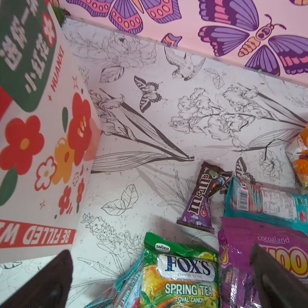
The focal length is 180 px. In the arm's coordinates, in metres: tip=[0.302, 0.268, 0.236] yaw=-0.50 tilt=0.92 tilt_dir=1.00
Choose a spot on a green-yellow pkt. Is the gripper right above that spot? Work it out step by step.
Green-yellow pkt: at (178, 281)
Spot straight below the gripper: (151, 255)
Gap right in the image ≈ 0.042 m
Gap up in the image ≈ -0.031 m
Image right, in the arm's axes = (cos(yaw), sin(yaw)) = (cos(-0.50), sin(-0.50)) = (0.878, -0.479)
Image up, in the arm's axes = (-sin(yaw), cos(yaw)) = (0.479, 0.878)
Move = gap right × image right + gap up × image up = 0.042 × (0.878, -0.479) + (-0.031) × (0.479, 0.878) = (0.022, -0.047) m
Target = tip + move = (0.302, 0.268) + (0.022, -0.047) = (0.324, 0.221) m
Length of the move = √(0.022² + (-0.047)²) = 0.052 m
Lined up (within 0.02 m)? 0.052 ≥ 0.02, so no
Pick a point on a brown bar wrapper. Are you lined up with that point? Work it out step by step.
Brown bar wrapper: at (200, 197)
Spot straight below the gripper: (151, 255)
Gap right in the image ≈ 0.081 m
Gap up in the image ≈ 0.082 m
Image right, in the arm's axes = (cos(yaw), sin(yaw)) = (cos(-0.50), sin(-0.50)) = (0.878, -0.479)
Image up, in the arm's axes = (-sin(yaw), cos(yaw)) = (0.479, 0.878)
Move = gap right × image right + gap up × image up = 0.081 × (0.878, -0.479) + 0.082 × (0.479, 0.878) = (0.110, 0.033) m
Target = tip + move = (0.302, 0.268) + (0.110, 0.033) = (0.412, 0.301) m
Length of the move = √(0.110² + 0.033²) = 0.115 m
Lined up (within 0.02 m)? 0.115 ≥ 0.02, so no
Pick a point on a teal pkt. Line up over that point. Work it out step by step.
Teal pkt: at (272, 202)
Spot straight below the gripper: (151, 255)
Gap right in the image ≈ 0.212 m
Gap up in the image ≈ 0.077 m
Image right, in the arm's axes = (cos(yaw), sin(yaw)) = (cos(-0.50), sin(-0.50)) = (0.878, -0.479)
Image up, in the arm's axes = (-sin(yaw), cos(yaw)) = (0.479, 0.878)
Move = gap right × image right + gap up × image up = 0.212 × (0.878, -0.479) + 0.077 × (0.479, 0.878) = (0.223, -0.034) m
Target = tip + move = (0.302, 0.268) + (0.223, -0.034) = (0.525, 0.234) m
Length of the move = √(0.223² + (-0.034)²) = 0.226 m
Lined up already (within 0.02 m)? 0.226 ≥ 0.02, so no
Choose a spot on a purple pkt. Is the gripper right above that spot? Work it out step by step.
Purple pkt: at (281, 236)
Spot straight below the gripper: (151, 255)
Gap right in the image ≈ 0.181 m
Gap up in the image ≈ 0.023 m
Image right, in the arm's axes = (cos(yaw), sin(yaw)) = (cos(-0.50), sin(-0.50)) = (0.878, -0.479)
Image up, in the arm's axes = (-sin(yaw), cos(yaw)) = (0.479, 0.878)
Move = gap right × image right + gap up × image up = 0.181 × (0.878, -0.479) + 0.023 × (0.479, 0.878) = (0.170, -0.067) m
Target = tip + move = (0.302, 0.268) + (0.170, -0.067) = (0.472, 0.201) m
Length of the move = √(0.170² + (-0.067)²) = 0.183 m
Lined up (within 0.02 m)? 0.183 ≥ 0.02, so no
